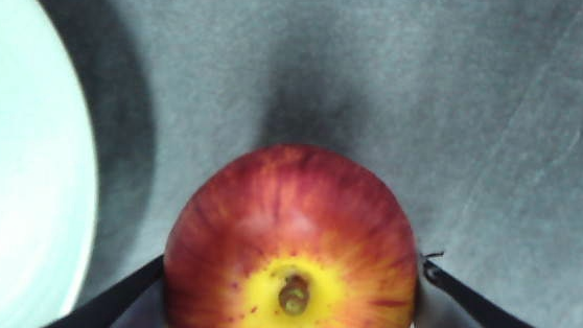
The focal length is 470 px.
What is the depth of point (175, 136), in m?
0.179
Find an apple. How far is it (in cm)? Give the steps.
Pixel: (290, 253)
Opposite edges: (165, 281), (416, 274)
Span in pixels = sqrt((416 - 165)**2 + (281 - 274)**2) = 251 px
True span ~ 6.1 cm
Distance = focal length * true span / span in pixels = 470 * 6.1 / 251 = 11.4 cm
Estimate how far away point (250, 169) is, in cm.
11.3
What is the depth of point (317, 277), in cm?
10.8
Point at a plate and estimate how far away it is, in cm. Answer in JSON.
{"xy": [24, 166], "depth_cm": 18.0}
